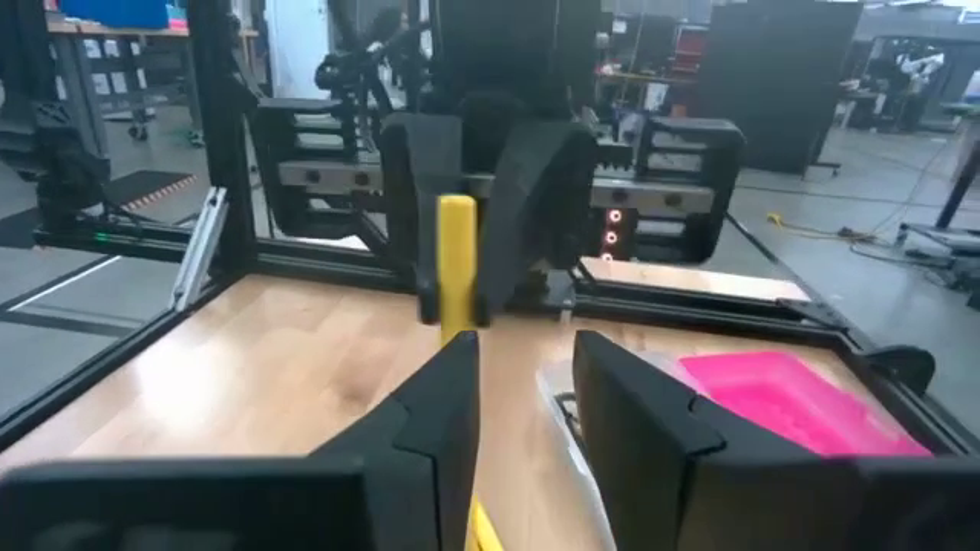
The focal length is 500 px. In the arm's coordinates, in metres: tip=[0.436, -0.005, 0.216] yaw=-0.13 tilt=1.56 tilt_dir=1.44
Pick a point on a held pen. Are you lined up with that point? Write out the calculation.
Held pen: pixel (457, 276)
Going straight down, the gripper lands: below the image
Offset right in the image ≈ -0.020 m
Offset up in the image ≈ 0.022 m
Image right, in the arm's axes = (cos(yaw), sin(yaw)) = (cos(-0.13), sin(-0.13)) = (0.992, -0.130)
Image up, in the arm's axes = (-sin(yaw), cos(yaw)) = (0.130, 0.992)
Move = offset right * image right + offset up * image up = -0.020 * (0.992, -0.130) + 0.022 * (0.130, 0.992) = (-0.017, 0.024) m
New position = tip + move = (0.436, -0.005) + (-0.017, 0.024) = (0.419, 0.019) m
Length of the move = sqrt((-0.017)^2 + 0.024^2) = 0.029 m
Lined up (within 0.02 m)? 0.029 >= 0.02, so no
